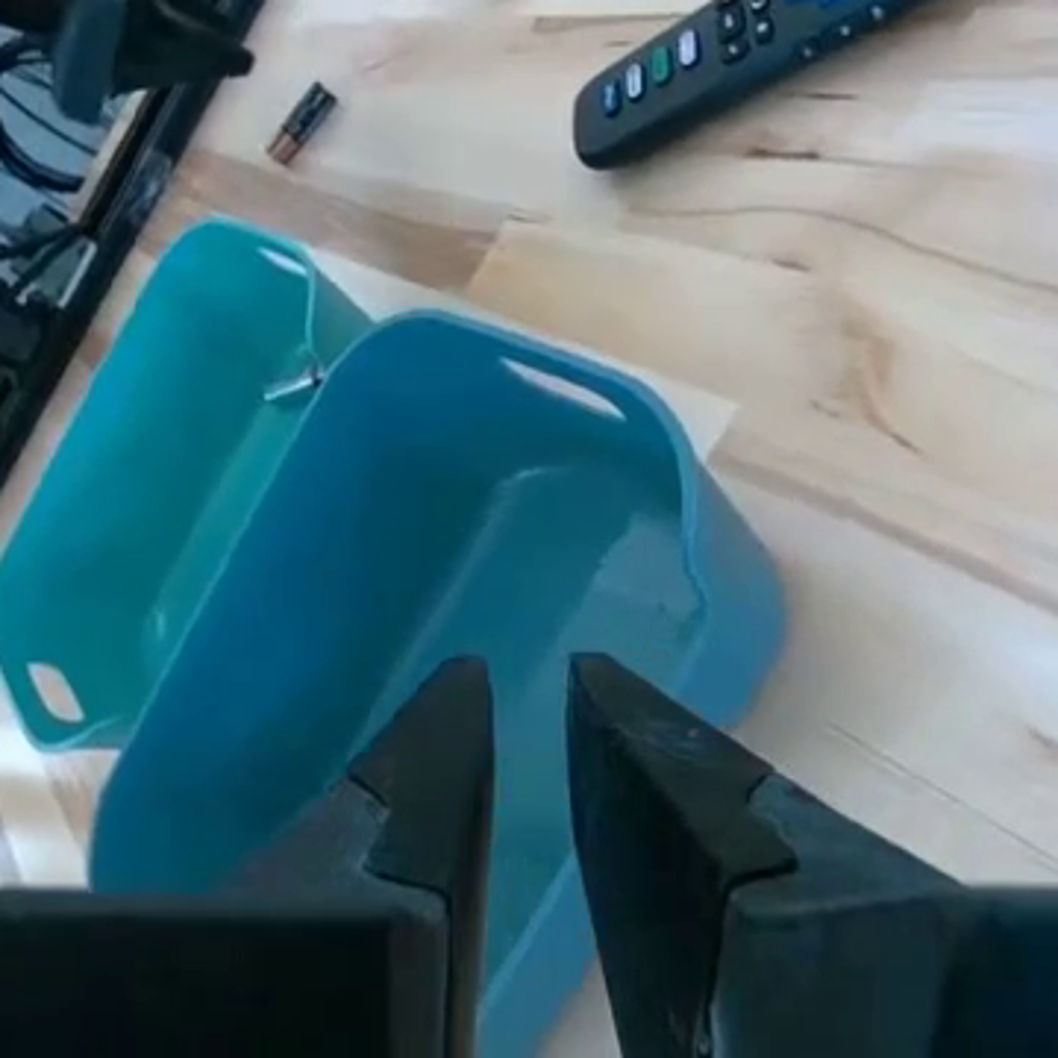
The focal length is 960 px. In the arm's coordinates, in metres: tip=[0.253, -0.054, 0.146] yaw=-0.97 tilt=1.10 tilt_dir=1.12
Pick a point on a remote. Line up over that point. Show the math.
Remote: pixel (742, 45)
Spot straight below the gripper: (971, 879)
Error right in the picture ~ 0.008 m (measured in the arm's xy plane; from this camera angle, the point appears left of the landing spot)
Error up in the picture ~ 0.252 m
Picture right, in the arm's axes = (cos(yaw), sin(yaw)) = (cos(-0.97), sin(-0.97)) = (0.565, -0.825)
Picture up, in the arm's axes = (-sin(yaw), cos(yaw)) = (0.825, 0.565)
Move = error right * picture right + error up * picture up = 0.008 * (0.565, -0.825) + 0.252 * (0.825, 0.565) = (0.212, 0.136) m
New position = tip + move = (0.253, -0.054) + (0.212, 0.136) = (0.465, 0.082) m
Length of the move = sqrt(0.212**2 + 0.136**2) = 0.252 m
Lined up before moving (within 0.02 m)? 0.252 >= 0.02, so no
